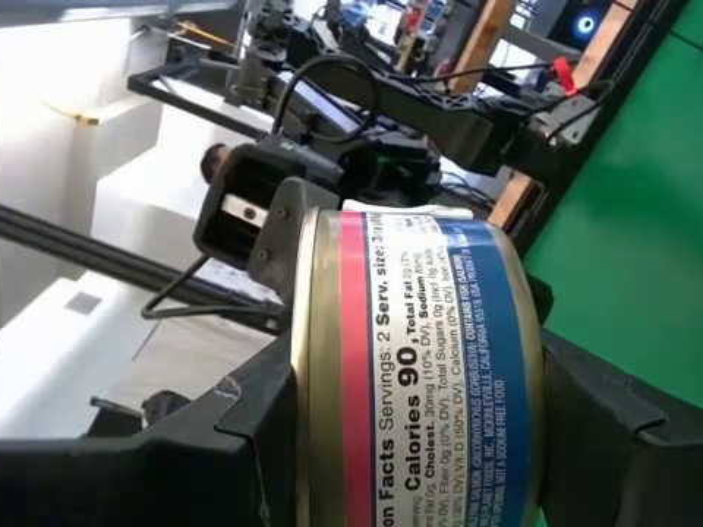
Kindly provide the distance between the spot at pixel (585, 28) and the spot at pixel (41, 72). Give it in feet. Use a full sentence. Measured point to point, the spot at pixel (585, 28) and the spot at pixel (41, 72) are 10.8 feet apart.
Looking at this photo, what's the depth of the spot at pixel (539, 230)? Give it in feet. Use a full sentence. The distance between the lens and the spot at pixel (539, 230) is 2.0 feet.
How far off is the spot at pixel (147, 123) from whoever took this picture? Give it in feet. Use a full sentence. The camera is separated from the spot at pixel (147, 123) by 13.4 feet.
